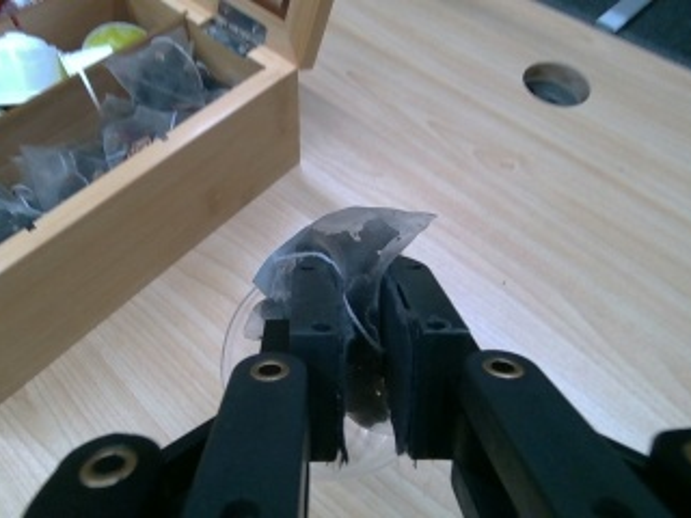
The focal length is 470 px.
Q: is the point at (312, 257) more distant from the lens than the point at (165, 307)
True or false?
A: false
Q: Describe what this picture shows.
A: A black gripper holds a sheer tea bag above a clear round dish on a light wooden table, next to an open wooden box containing more bags.
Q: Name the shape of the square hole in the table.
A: It's round, not square.
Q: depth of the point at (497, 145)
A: Maybe 13.0 in.
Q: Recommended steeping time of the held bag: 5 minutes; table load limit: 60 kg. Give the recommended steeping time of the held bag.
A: The recommended steeping time is 5 minutes.
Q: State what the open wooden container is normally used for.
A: Storing and organizing small items.
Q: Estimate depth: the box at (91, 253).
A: Looks like 8.2 in.
